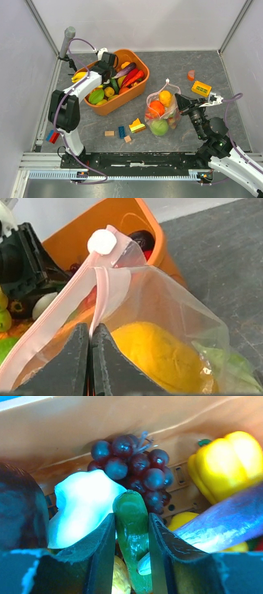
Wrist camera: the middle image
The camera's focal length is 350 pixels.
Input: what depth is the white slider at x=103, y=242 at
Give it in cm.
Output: 19.7 cm
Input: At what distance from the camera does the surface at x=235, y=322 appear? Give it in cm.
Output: 49.5 cm
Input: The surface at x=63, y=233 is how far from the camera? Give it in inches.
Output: 24.1 in
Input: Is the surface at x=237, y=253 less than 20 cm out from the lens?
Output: No
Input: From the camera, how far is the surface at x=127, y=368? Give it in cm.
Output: 9.5 cm
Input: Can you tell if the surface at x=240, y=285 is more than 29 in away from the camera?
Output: No
